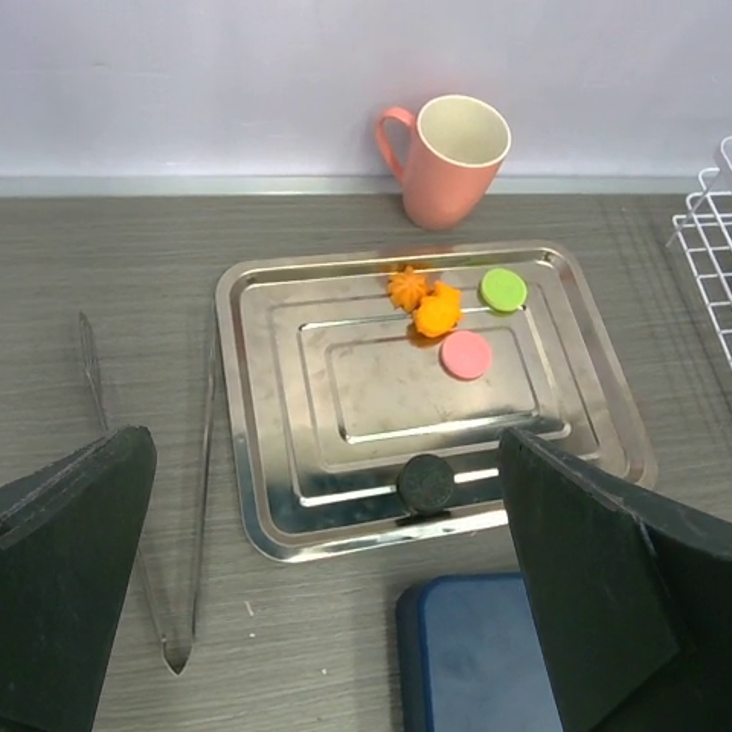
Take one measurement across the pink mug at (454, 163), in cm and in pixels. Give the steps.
Physical size ≈ 9.8 cm
Edges: (429, 103), (473, 207)
Apparent size = √((473 − 429)² + (207 − 103)²) = 113 px
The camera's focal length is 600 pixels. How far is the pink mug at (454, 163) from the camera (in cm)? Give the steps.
Distance from the camera = focal length × physical size ÷ apparent size = 600 × 9.8 ÷ 113 = 52.0 cm
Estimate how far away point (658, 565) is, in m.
0.08
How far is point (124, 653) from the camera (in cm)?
39.9
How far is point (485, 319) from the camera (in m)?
0.55
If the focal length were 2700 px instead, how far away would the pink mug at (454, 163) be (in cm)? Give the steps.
Distance from the camera = focal length × physical size ÷ apparent size = 2700 × 9.8 ÷ 113 = 234.2 cm
